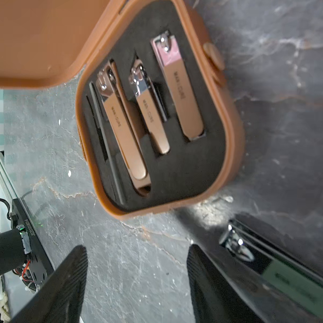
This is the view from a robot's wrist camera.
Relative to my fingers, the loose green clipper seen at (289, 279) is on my right.
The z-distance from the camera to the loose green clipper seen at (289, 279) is 7.5 centimeters.
